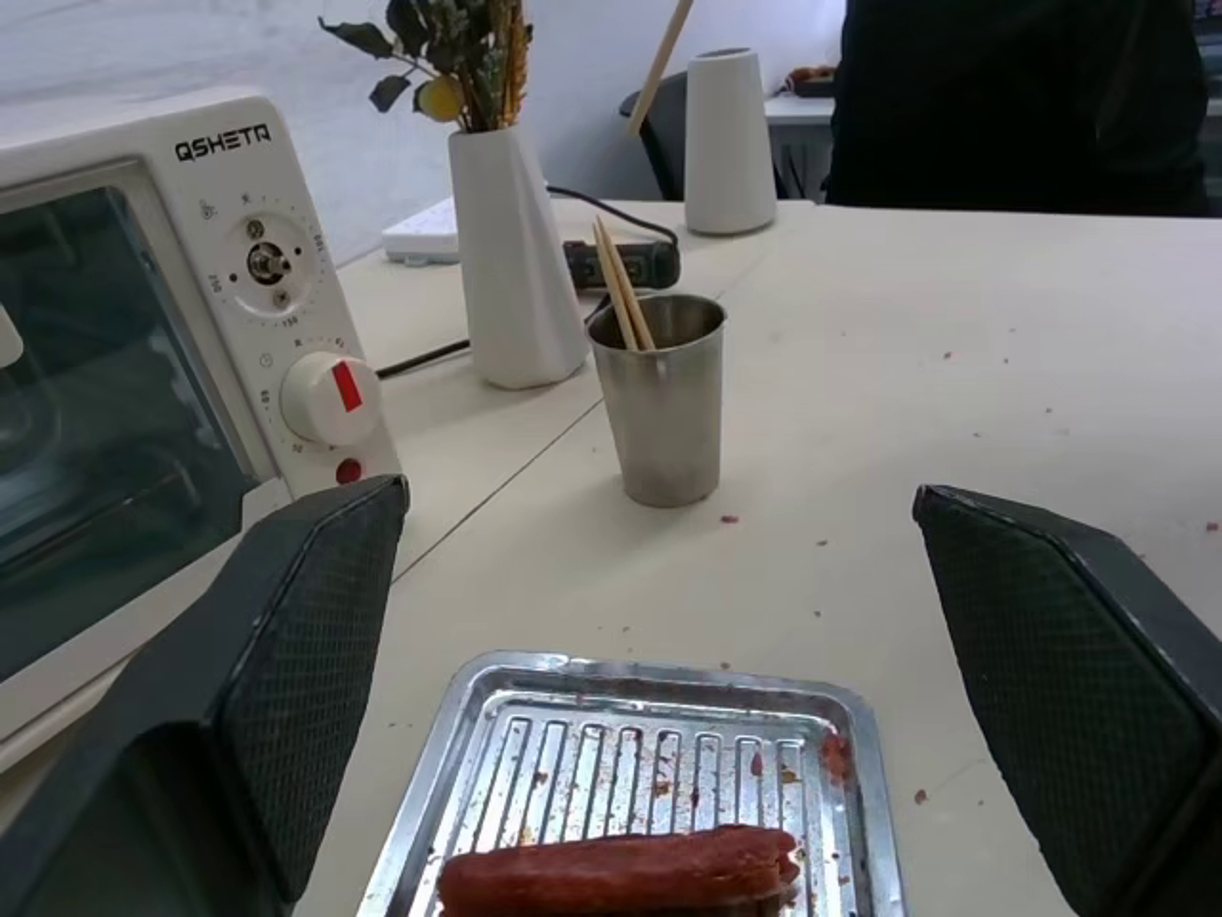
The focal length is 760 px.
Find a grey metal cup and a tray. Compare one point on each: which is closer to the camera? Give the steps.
Grey metal cup: at (663, 392), depth ≈ 34.3 cm
Tray: at (548, 749), depth ≈ 24.7 cm
Compare the depths: 24.7 < 34.3
Closer: tray
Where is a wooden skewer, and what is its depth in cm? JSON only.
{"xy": [634, 316], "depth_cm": 36.3}
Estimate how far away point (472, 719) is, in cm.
26.1
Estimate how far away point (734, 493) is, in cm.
36.8
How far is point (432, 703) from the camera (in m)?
0.28
